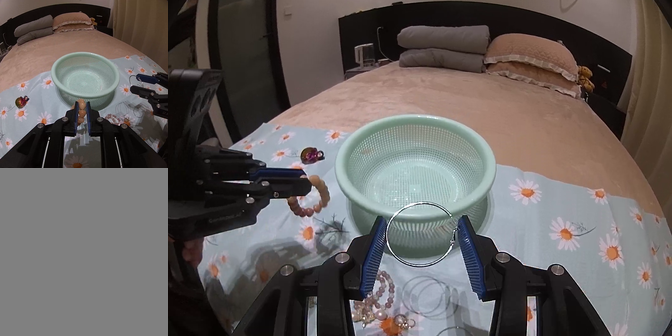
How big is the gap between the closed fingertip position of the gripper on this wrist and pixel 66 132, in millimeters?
73

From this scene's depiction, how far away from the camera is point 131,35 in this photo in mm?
1027

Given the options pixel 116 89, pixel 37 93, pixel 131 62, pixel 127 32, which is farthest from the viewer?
pixel 127 32

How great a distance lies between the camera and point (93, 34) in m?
0.853

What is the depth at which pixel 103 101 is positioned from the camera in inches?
9.61

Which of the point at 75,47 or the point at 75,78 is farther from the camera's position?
the point at 75,47

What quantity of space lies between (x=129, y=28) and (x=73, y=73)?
1.422 meters

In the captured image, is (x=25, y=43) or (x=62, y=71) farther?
(x=25, y=43)

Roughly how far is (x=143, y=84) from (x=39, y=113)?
1.423 ft

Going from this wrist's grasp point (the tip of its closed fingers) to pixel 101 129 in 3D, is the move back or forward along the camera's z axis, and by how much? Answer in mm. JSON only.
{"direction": "back", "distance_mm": 68}

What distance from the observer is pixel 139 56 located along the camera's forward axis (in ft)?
1.724

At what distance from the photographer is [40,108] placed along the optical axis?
0.697 feet

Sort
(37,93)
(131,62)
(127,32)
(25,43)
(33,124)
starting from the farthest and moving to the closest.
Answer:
(127,32) → (25,43) → (131,62) → (37,93) → (33,124)

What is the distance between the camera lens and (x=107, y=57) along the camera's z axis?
1.414 ft

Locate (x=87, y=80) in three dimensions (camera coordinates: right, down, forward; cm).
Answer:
(1.5, -1.4, 30.1)

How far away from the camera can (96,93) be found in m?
0.172

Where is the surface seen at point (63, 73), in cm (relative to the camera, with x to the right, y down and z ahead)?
(-7.6, -4.0, 28.6)

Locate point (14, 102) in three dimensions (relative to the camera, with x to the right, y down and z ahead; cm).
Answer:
(-27.0, 7.1, 21.6)

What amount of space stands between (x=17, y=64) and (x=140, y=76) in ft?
2.118

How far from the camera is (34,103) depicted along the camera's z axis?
8.83 inches

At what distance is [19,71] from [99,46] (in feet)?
1.854

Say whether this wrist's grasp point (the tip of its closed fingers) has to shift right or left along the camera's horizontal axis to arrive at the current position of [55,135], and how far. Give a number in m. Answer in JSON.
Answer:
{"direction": "left", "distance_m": 0.018}

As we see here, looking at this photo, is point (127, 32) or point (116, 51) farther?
point (127, 32)

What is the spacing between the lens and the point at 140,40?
2.995 feet

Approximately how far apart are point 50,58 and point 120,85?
0.386 meters

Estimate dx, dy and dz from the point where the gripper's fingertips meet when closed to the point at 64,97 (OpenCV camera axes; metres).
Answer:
(-0.057, 0.008, 0.113)

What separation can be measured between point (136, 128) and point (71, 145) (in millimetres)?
194
